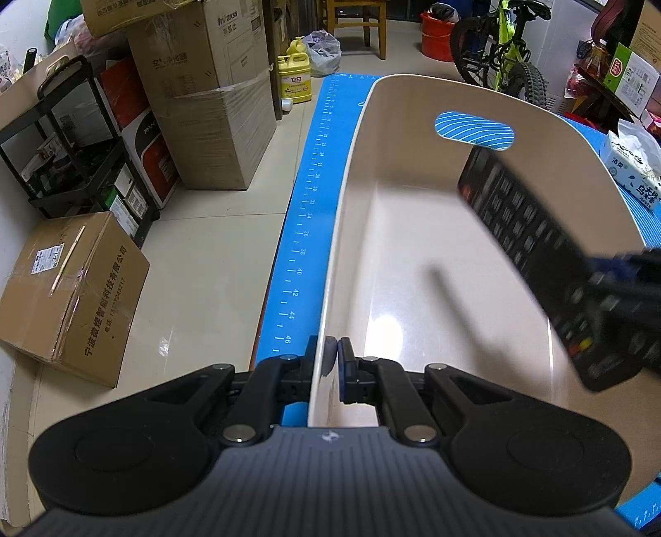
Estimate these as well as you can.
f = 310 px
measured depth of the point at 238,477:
4.6 centimetres
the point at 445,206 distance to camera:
29.2 centimetres
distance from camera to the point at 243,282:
78.1 centimetres
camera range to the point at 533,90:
48.9 centimetres
